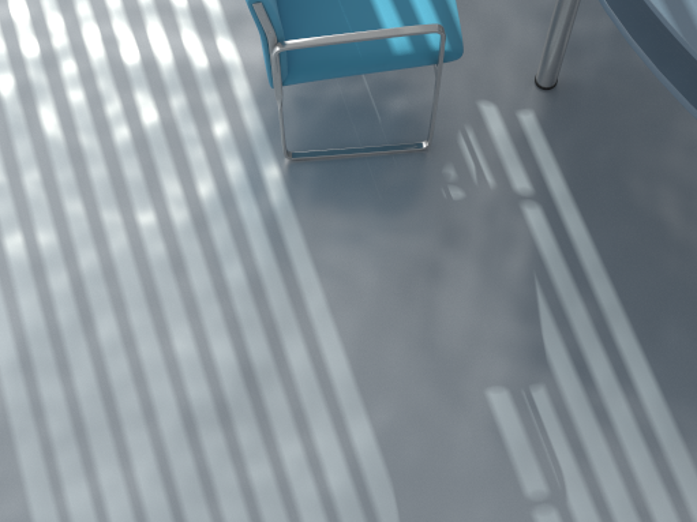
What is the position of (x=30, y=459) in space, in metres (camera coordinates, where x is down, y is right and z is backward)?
(0.49, -0.79, -2.95)

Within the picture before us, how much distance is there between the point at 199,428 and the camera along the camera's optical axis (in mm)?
2991

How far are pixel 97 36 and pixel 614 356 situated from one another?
5.55 ft

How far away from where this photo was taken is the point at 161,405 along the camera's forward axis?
3.02m

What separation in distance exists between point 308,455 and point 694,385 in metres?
0.98

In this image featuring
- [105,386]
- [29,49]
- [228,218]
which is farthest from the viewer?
[29,49]

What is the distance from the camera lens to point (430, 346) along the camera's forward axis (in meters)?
3.08

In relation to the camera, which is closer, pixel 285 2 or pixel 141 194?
pixel 285 2

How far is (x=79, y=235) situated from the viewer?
3.21 meters

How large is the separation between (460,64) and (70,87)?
1.09 metres

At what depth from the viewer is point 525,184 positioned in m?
3.28

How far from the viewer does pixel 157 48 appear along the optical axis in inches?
136

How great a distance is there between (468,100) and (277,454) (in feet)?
3.71

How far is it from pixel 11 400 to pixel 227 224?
73 cm

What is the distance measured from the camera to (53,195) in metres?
3.26

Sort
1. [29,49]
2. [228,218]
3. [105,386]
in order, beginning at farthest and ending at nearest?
[29,49]
[228,218]
[105,386]

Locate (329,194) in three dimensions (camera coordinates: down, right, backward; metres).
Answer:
(-0.18, -0.05, -3.26)

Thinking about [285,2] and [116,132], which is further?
[116,132]

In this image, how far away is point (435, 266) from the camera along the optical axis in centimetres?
318

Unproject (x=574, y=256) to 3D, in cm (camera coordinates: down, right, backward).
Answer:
(-1, 59, -319)

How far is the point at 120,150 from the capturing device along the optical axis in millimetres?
3321

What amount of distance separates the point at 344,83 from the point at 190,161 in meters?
0.48

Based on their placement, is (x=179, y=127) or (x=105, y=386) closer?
(x=105, y=386)
